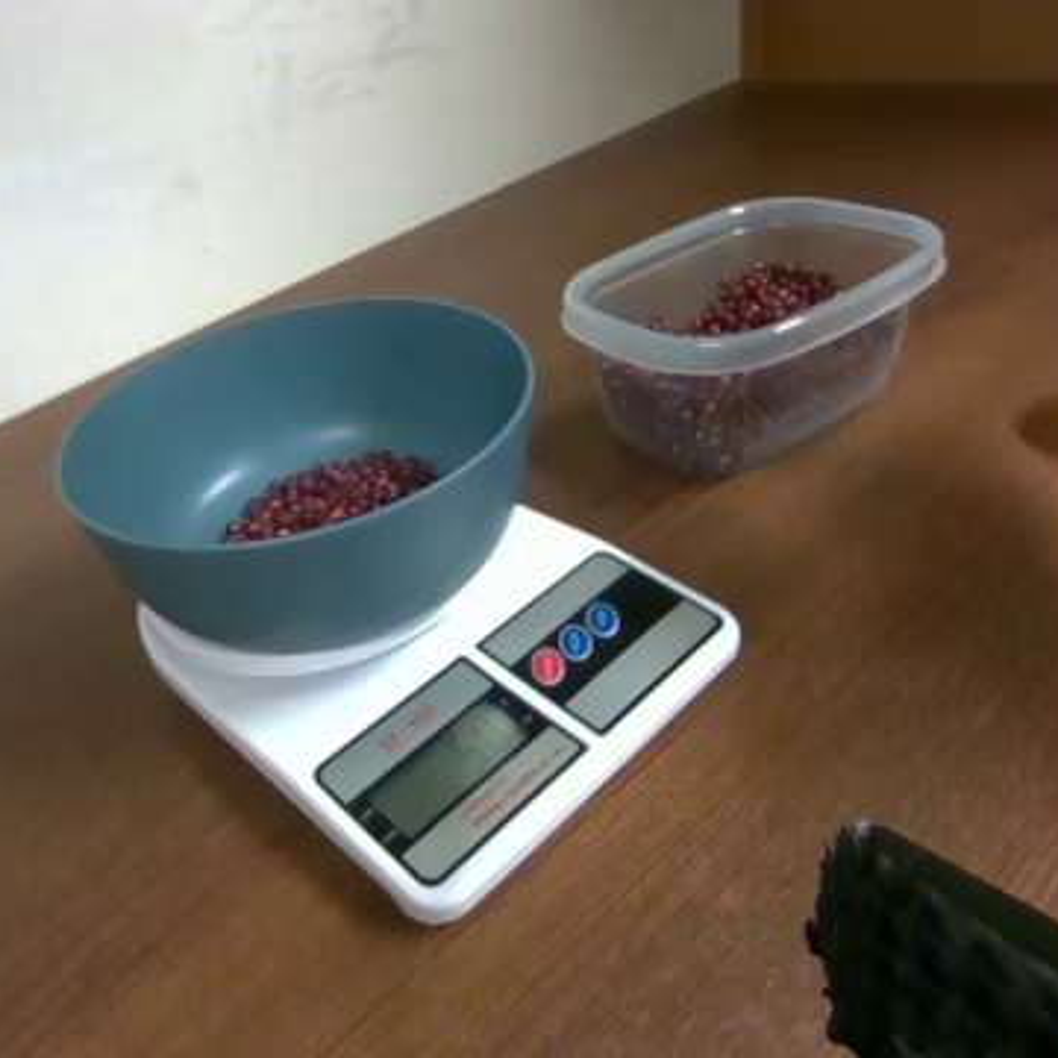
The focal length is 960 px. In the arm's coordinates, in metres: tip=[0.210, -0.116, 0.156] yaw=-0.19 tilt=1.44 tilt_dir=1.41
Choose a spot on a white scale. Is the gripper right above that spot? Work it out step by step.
White scale: at (439, 736)
Where the gripper would land: below the picture
Offset right in the picture ≈ -0.016 m
Offset up in the picture ≈ 0.157 m
Picture right, in the arm's axes = (cos(yaw), sin(yaw)) = (cos(-0.19), sin(-0.19)) = (0.982, -0.189)
Picture up, in the arm's axes = (-sin(yaw), cos(yaw)) = (0.189, 0.982)
Move = offset right × picture right + offset up × picture up = -0.016 × (0.982, -0.189) + 0.157 × (0.189, 0.982) = (0.014, 0.157) m
Target = tip + move = (0.210, -0.116) + (0.014, 0.157) = (0.224, 0.041) m
Length of the move = √(0.014² + 0.157²) = 0.158 m
Lined up (within 0.02 m)? 0.158 ≥ 0.02, so no
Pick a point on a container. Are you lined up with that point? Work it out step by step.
Container: at (715, 401)
Where the gripper would land: below the picture
Offset right in the picture ≈ 0.108 m
Offset up in the picture ≈ 0.294 m
Picture right, in the arm's axes = (cos(yaw), sin(yaw)) = (cos(-0.19), sin(-0.19)) = (0.982, -0.189)
Picture up, in the arm's axes = (-sin(yaw), cos(yaw)) = (0.189, 0.982)
Move = offset right × picture right + offset up × picture up = 0.108 × (0.982, -0.189) + 0.294 × (0.189, 0.982) = (0.162, 0.268) m
Target = tip + move = (0.210, -0.116) + (0.162, 0.268) = (0.372, 0.152) m
Length of the move = √(0.162² + 0.268²) = 0.313 m
Lined up (within 0.02 m)? 0.313 ≥ 0.02, so no
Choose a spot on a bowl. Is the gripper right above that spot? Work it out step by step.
Bowl: at (321, 383)
Where the gripper would land: below the picture
Offset right in the picture ≈ -0.051 m
Offset up in the picture ≈ 0.315 m
Picture right, in the arm's axes = (cos(yaw), sin(yaw)) = (cos(-0.19), sin(-0.19)) = (0.982, -0.189)
Picture up, in the arm's axes = (-sin(yaw), cos(yaw)) = (0.189, 0.982)
Move = offset right × picture right + offset up × picture up = -0.051 × (0.982, -0.189) + 0.315 × (0.189, 0.982) = (0.009, 0.319) m
Target = tip + move = (0.210, -0.116) + (0.009, 0.319) = (0.219, 0.203) m
Length of the move = √(0.009² + 0.319²) = 0.319 m
Lined up (within 0.02 m)? 0.319 ≥ 0.02, so no
